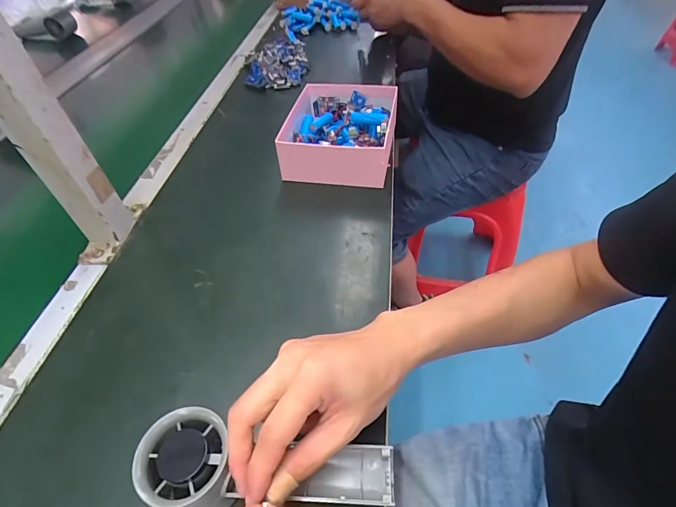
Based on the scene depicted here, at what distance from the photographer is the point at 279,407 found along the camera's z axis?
0.742ft

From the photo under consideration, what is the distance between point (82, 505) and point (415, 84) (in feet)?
3.576

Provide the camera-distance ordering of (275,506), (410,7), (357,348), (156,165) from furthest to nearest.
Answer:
(410,7), (156,165), (357,348), (275,506)

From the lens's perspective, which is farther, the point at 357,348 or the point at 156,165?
the point at 156,165

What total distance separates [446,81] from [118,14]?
1017mm

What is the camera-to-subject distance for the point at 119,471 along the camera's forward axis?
293 millimetres

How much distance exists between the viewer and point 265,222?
0.449 m

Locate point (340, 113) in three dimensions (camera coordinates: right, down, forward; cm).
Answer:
(0.4, -19.9, 55.4)

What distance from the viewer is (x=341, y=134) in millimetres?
517

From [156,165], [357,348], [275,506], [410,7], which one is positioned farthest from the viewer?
[410,7]

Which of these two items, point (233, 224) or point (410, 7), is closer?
point (233, 224)

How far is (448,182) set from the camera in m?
0.791

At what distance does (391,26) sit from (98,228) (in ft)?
2.105

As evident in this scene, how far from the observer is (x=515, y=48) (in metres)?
0.607

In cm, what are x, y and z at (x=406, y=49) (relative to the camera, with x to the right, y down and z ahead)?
(16.9, -50.2, 95.5)

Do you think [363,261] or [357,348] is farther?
[363,261]

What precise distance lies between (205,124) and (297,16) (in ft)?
1.346

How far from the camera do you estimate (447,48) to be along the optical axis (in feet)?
2.082

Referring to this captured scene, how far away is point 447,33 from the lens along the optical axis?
1.963ft

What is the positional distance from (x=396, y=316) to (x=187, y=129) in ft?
1.581

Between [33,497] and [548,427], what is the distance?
456mm

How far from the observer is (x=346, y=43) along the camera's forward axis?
85.4 cm

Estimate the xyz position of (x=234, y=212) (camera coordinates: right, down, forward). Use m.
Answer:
(-0.124, -0.049, 0.467)
